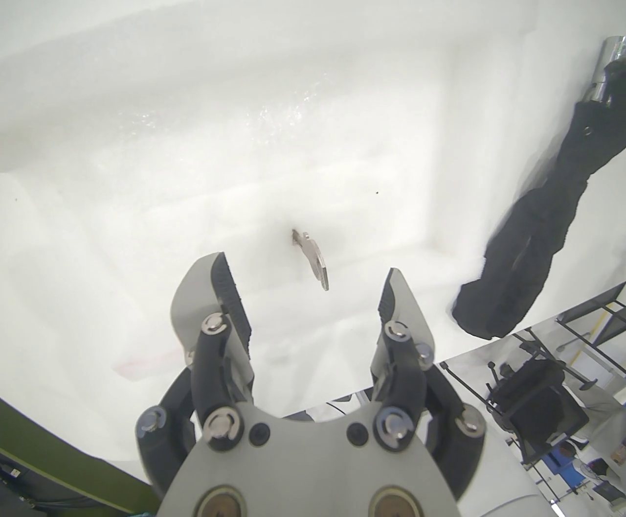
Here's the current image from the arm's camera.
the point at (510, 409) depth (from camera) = 56.3 inches
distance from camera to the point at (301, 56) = 4.6 inches
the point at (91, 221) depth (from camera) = 5.2 inches
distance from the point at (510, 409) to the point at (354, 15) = 84.1 inches
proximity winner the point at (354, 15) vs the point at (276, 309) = the point at (354, 15)
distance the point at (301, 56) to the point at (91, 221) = 5.9 inches
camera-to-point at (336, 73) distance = 4.9 inches
